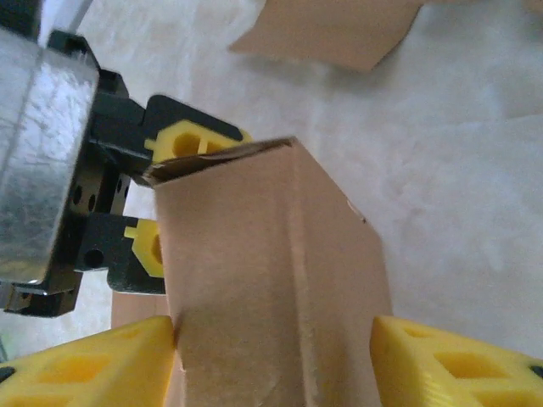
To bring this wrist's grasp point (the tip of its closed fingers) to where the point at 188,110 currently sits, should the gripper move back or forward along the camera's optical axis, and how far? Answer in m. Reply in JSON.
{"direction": "forward", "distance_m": 0.035}

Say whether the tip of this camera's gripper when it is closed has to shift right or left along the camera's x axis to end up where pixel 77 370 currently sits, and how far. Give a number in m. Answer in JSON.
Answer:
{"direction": "left", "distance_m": 0.042}

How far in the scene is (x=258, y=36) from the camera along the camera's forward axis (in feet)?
1.027

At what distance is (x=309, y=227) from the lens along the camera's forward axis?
8.5 cm

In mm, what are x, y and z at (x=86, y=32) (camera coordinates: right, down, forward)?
(-283, -268, 506)

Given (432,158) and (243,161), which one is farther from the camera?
(432,158)

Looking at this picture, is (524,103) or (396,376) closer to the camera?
(396,376)

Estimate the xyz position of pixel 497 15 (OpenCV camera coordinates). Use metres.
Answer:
(0.146, -0.124, 0.214)

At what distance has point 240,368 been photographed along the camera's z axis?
0.263ft

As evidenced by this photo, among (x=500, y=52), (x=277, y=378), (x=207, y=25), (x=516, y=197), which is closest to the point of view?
(x=277, y=378)

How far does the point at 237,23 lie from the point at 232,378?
0.345m

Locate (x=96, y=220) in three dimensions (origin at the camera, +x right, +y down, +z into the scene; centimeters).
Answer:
(-6.0, 0.5, 11.3)

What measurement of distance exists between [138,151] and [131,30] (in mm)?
414

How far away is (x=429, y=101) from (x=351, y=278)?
161mm

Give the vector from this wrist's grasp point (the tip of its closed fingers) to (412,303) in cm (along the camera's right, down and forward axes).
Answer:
(8.4, 2.3, 10.5)

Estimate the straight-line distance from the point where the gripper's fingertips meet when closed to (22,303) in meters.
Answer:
0.087

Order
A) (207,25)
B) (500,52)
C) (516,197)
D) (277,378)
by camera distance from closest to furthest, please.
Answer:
(277,378) < (516,197) < (500,52) < (207,25)

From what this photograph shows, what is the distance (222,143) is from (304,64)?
7.21 inches

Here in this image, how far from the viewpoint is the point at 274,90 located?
0.292 meters

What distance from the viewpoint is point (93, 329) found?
1.092 feet

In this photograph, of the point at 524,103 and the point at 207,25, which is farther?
the point at 207,25

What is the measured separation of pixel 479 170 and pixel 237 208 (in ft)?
0.577

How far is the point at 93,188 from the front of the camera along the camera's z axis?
120 mm

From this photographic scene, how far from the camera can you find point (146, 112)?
0.393 ft

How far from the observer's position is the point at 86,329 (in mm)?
338

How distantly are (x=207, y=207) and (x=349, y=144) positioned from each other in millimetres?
179

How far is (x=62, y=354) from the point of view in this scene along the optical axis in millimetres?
69
